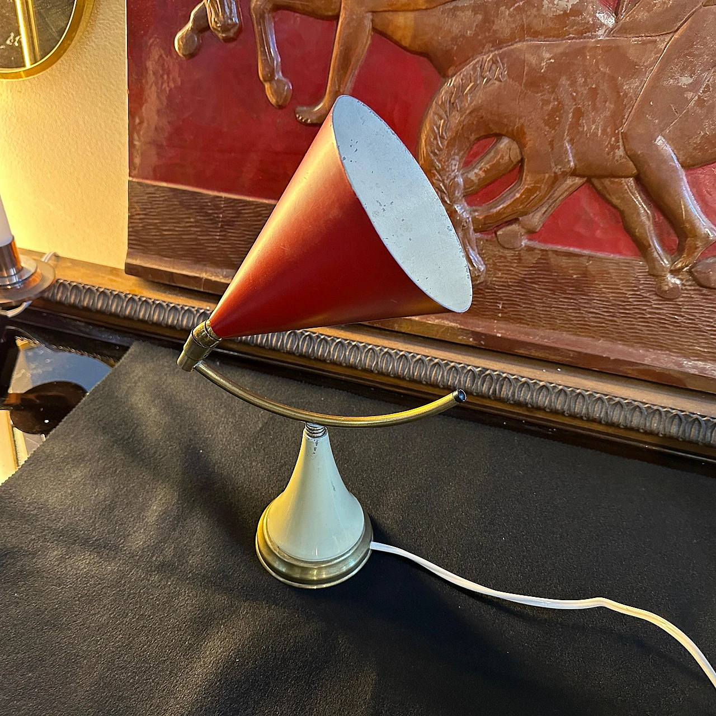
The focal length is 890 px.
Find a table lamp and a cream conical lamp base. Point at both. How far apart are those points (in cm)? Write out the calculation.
Table lamp: at (335, 278), depth ≈ 58.6 cm
Cream conical lamp base: at (314, 521), depth ≈ 72.2 cm
Offset in the image plane ≈ 18.5 cm
Depth offset = 72.2 − 58.6 = 13.6 cm
Distance = √(offset in the image plane² + depth offset²) = √(18.5² + 13.6²) = 23.0 cm
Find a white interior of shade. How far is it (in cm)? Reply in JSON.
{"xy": [401, 203], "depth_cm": 64.8}
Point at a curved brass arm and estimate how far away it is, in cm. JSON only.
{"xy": [323, 417], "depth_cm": 67.8}
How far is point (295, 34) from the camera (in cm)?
80.6
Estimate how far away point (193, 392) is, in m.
0.910
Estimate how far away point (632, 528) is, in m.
0.810
